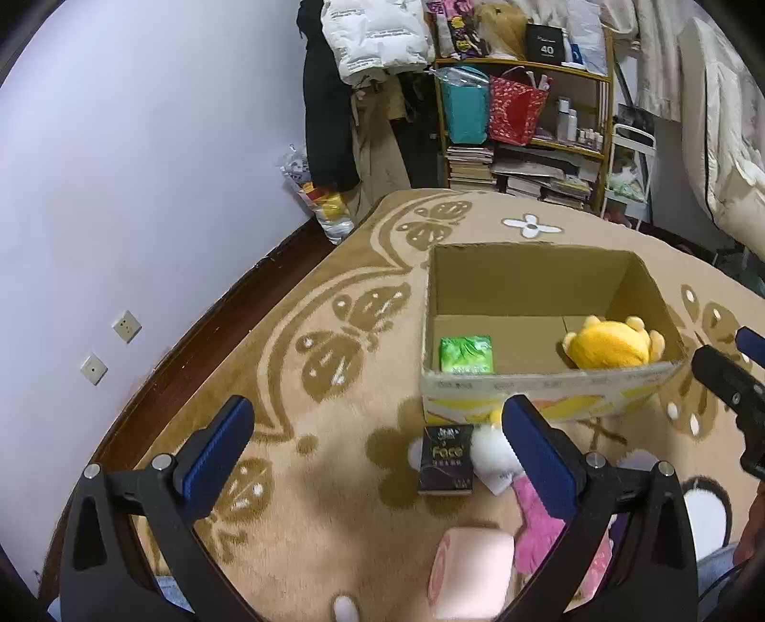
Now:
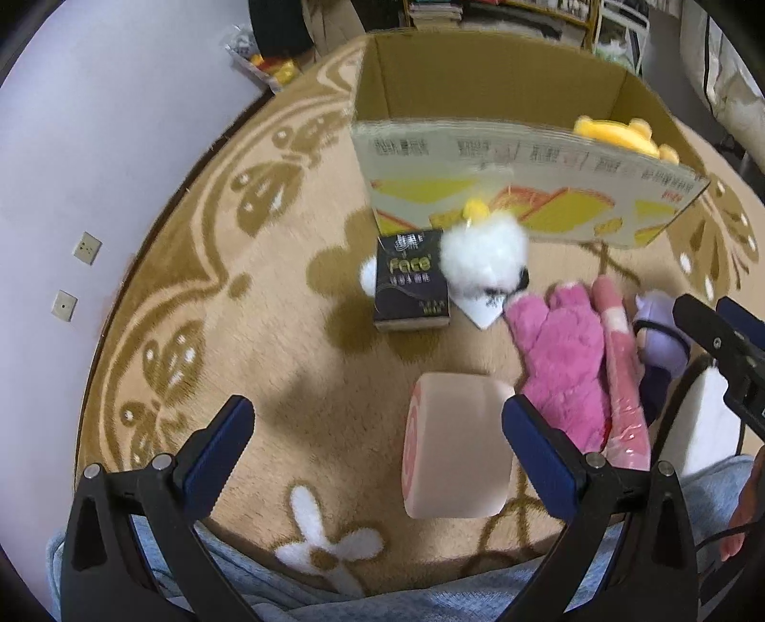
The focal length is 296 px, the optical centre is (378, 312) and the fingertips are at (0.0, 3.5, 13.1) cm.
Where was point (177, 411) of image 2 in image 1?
[238, 528]
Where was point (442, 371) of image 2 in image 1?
[464, 526]
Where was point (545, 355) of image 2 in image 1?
[538, 514]
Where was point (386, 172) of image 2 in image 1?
[441, 394]
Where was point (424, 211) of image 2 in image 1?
[462, 413]
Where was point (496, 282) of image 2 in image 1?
[507, 469]
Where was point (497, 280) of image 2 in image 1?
[508, 467]
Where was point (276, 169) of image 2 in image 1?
[337, 340]
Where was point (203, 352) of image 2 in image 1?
[271, 490]
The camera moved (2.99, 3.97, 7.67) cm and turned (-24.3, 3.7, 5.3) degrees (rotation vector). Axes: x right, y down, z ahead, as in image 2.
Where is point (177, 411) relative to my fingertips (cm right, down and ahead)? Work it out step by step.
Same point in image 1: (238, 528)
Lens distortion: too large to triangulate
Estimated depth ≈ 19.2 cm
Right of the camera ≈ -16.6 cm
Down from the camera ≈ 8.2 cm
From the fingertips = (right, down, depth) - fingertips = (-16.6, 8.2, 19.2) - (0.0, 3.5, 13.1) = (-16.6, 4.7, 6.1) cm
Between the fingers? no
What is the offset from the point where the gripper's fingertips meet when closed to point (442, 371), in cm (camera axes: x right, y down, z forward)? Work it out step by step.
Same point in image 1: (464, 526)
Lens distortion: too large to triangulate
Estimated depth ≈ 18.3 cm
Right of the camera ≈ 4.1 cm
Down from the camera ≈ 3.7 cm
From the fingertips = (right, down, depth) - fingertips = (4.1, 3.7, 18.3) - (0.0, 3.5, 13.1) = (4.1, 0.2, 5.2) cm
Between the fingers? no
